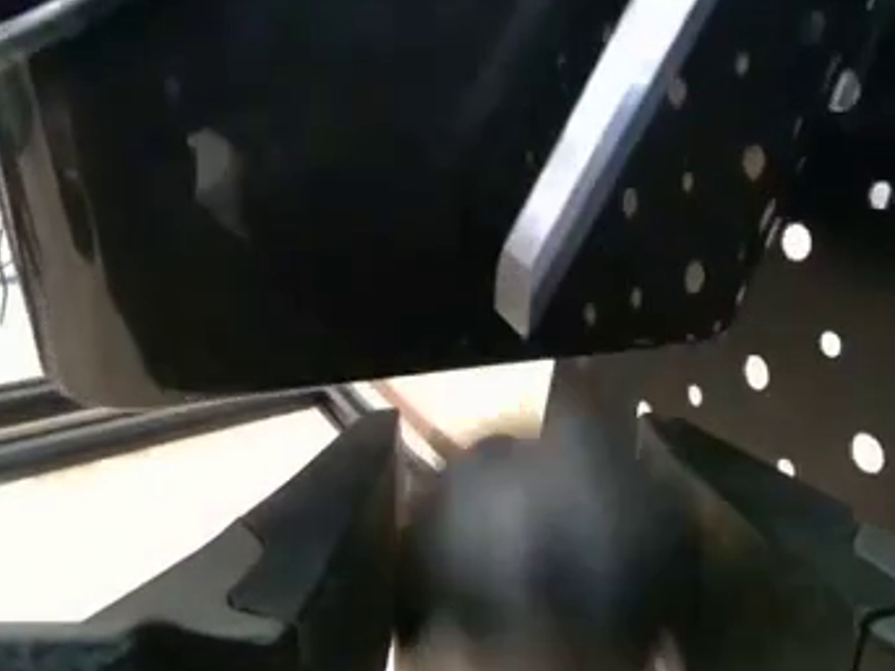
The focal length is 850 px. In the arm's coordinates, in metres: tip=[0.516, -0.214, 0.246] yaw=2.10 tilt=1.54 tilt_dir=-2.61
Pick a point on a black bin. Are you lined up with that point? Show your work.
Black bin: at (303, 147)
Spot straight below the gripper: (529, 453)
Offset right in the picture ≈ -0.027 m
Offset up in the picture ≈ -0.012 m, after correcting for the viewing angle (in raw pixels, the point is above the landing spot)
Picture right, in the arm's axes = (cos(yaw), sin(yaw)) = (cos(2.10), sin(2.10)) = (-0.505, 0.863)
Picture up, in the arm's axes = (-sin(yaw), cos(yaw)) = (-0.863, -0.505)
Move = offset right × picture right + offset up × picture up = -0.027 × (-0.505, 0.863) + (-0.012) × (-0.863, -0.505) = (0.024, -0.017) m
New position = tip + move = (0.516, -0.214) + (0.024, -0.017) = (0.540, -0.231) m
Length of the move = √(0.024² + (-0.017)²) = 0.029 m
Lined up (within 0.02 m)? 0.029 ≥ 0.02, so no
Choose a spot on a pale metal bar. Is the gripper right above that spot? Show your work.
Pale metal bar: at (645, 69)
Spot straight below the gripper: (529, 453)
Offset right in the picture ≈ 0.005 m
Offset up in the picture ≈ -0.011 m, after correcting for the viewing angle (in raw pixels, the point is above the landing spot)
Picture right, in the arm's axes = (cos(yaw), sin(yaw)) = (cos(2.10), sin(2.10)) = (-0.505, 0.863)
Picture up, in the arm's axes = (-sin(yaw), cos(yaw)) = (-0.863, -0.505)
Move = offset right × picture right + offset up × picture up = 0.005 × (-0.505, 0.863) + (-0.011) × (-0.863, -0.505) = (0.007, 0.010) m
New position = tip + move = (0.516, -0.214) + (0.007, 0.010) = (0.523, -0.204) m
Length of the move = √(0.007² + 0.010²) = 0.012 m
Lined up (within 0.02 m)? 0.012 < 0.02, so yes
